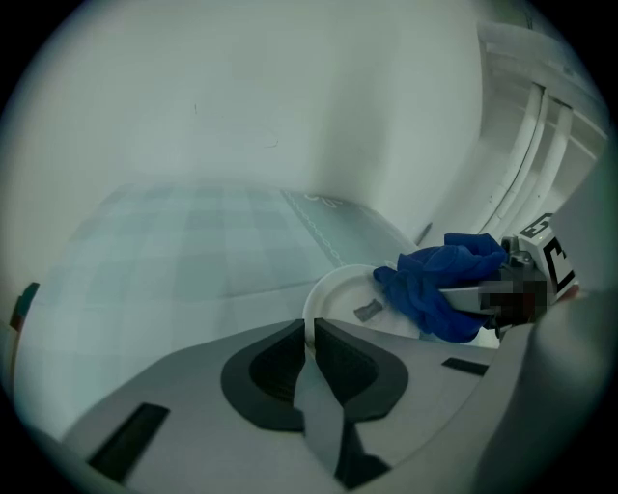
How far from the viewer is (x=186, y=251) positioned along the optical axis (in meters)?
0.14

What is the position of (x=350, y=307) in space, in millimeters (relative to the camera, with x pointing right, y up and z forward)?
(44, -64, 146)

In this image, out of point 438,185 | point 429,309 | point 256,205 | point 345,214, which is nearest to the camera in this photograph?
point 429,309

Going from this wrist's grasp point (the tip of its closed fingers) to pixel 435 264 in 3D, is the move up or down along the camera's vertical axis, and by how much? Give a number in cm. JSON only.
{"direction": "up", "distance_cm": 3.4}

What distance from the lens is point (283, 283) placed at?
6.39 inches

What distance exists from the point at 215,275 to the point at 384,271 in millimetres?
197

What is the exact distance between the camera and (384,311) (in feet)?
0.51

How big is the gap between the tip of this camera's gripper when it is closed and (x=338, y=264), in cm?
12.1

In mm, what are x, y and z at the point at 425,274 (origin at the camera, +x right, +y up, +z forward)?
(132, -31, 139)

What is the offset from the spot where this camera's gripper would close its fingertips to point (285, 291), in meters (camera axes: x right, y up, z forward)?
(-0.034, 0.005, 0.045)

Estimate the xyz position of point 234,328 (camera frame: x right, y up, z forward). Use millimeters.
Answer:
(-65, -70, 108)

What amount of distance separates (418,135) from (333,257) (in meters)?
0.60

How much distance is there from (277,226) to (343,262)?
0.413 feet

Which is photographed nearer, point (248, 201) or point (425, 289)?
point (425, 289)

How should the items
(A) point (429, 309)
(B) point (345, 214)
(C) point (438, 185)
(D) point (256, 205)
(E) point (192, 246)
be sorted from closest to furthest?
1. (A) point (429, 309)
2. (E) point (192, 246)
3. (D) point (256, 205)
4. (B) point (345, 214)
5. (C) point (438, 185)

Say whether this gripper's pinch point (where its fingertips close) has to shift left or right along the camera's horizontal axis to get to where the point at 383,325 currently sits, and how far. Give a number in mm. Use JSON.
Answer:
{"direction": "right", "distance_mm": 77}

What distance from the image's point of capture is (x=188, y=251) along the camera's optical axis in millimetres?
145

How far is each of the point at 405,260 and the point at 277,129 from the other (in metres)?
0.36

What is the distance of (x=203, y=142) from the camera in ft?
0.76

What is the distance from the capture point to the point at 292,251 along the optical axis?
8.23 inches

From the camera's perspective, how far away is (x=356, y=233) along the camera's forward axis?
1.095ft

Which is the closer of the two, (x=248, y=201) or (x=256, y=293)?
(x=256, y=293)

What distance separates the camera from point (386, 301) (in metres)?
0.17

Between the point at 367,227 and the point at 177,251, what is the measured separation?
40.8cm

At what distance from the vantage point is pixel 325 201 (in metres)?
0.42

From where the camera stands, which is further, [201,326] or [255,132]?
[255,132]

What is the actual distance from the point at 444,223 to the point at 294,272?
3.846 ft
